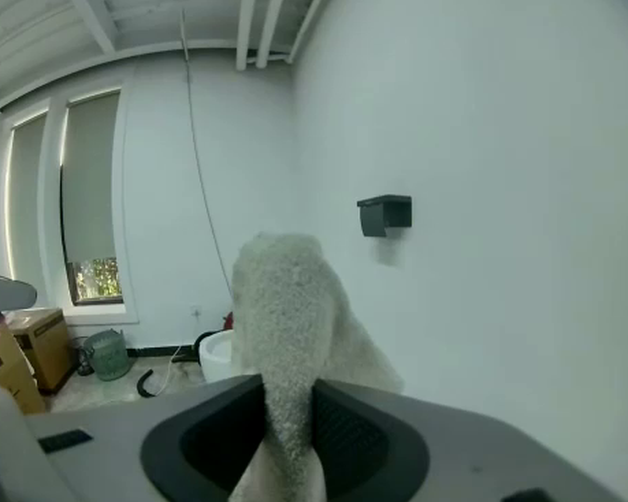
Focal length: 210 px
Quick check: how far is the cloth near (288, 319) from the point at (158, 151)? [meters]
1.980 m.

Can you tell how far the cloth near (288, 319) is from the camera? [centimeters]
10.2 cm.

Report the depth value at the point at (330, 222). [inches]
48.3 in.

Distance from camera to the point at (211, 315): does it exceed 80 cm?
Yes.

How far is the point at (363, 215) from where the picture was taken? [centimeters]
76.9 cm.

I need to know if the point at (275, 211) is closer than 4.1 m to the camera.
Yes.

